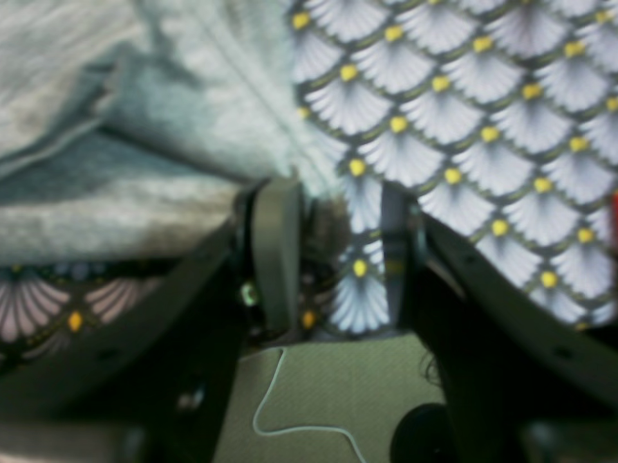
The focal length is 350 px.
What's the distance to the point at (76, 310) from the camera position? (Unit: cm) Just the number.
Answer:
12.5
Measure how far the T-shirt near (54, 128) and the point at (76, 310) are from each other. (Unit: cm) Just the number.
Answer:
5.9
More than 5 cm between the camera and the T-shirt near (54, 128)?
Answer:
Yep
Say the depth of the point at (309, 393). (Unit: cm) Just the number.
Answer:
85.8
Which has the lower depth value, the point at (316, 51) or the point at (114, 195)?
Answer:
point at (114, 195)
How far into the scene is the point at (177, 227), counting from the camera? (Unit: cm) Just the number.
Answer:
11.3
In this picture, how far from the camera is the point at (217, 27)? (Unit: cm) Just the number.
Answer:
11.9
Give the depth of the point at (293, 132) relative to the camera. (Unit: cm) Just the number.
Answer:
12.0
